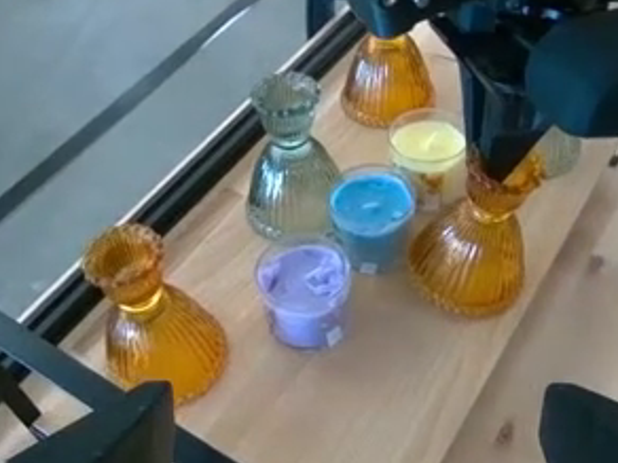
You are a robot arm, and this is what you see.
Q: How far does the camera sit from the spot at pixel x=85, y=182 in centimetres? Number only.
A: 183.1
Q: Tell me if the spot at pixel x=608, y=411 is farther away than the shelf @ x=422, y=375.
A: nope
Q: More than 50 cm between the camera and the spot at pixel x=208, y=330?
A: nope
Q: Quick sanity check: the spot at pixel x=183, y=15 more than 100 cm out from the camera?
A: yep
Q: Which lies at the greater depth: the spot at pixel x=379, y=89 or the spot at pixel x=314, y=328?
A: spot at pixel x=379, y=89
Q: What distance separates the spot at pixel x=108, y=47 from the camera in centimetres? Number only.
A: 226.3
